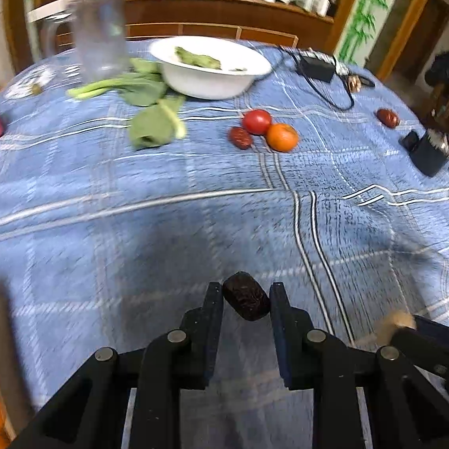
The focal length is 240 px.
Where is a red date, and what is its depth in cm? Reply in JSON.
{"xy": [240, 138], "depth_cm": 23.0}
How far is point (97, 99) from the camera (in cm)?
24.6
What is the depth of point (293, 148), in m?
0.248
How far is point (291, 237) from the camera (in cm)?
19.6
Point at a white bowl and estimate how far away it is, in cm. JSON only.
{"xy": [208, 78], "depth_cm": 22.5}
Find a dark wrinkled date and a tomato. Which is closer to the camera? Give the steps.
Dark wrinkled date: pixel (248, 302), depth: about 10.9 cm
Tomato: pixel (256, 122), depth: about 23.8 cm
Comparison: 10.9 < 23.8
Answer: dark wrinkled date
